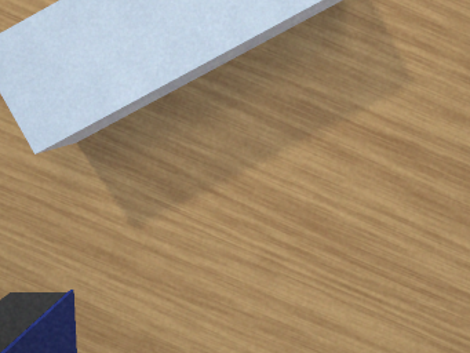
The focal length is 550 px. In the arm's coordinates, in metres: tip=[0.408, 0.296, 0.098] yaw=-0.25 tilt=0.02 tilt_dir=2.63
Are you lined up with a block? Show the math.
Block: at (167, 17)
Where the gripper would land: (317, 194)
Gap right in the picture ≈ -0.060 m
Gap up in the picture ≈ 0.080 m
Picture right, in the arm's axes = (cos(yaw), sin(yaw)) = (cos(-0.25), sin(-0.25)) = (0.969, -0.247)
Picture up, in the arm's axes = (-sin(yaw), cos(yaw)) = (0.247, 0.969)
Move = gap right × picture right + gap up × picture up = -0.060 × (0.969, -0.247) + 0.080 × (0.247, 0.969) = (-0.038, 0.092) m
New position = tip + move = (0.408, 0.296) + (-0.038, 0.092) = (0.370, 0.388) m
Distance to move = √((-0.038)² + 0.092²) = 0.100 m
Lined up (within 0.02 m)? 0.100 ≥ 0.02, so no
